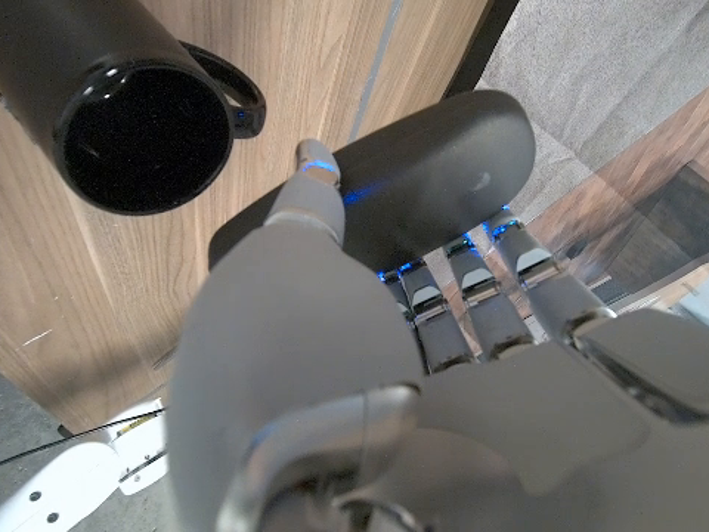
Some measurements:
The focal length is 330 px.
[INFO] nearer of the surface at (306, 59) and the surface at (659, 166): The surface at (306, 59)
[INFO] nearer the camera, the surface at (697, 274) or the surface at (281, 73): The surface at (281, 73)
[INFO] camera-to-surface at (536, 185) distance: 55.6 centimetres
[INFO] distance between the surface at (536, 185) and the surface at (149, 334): 65.8 centimetres
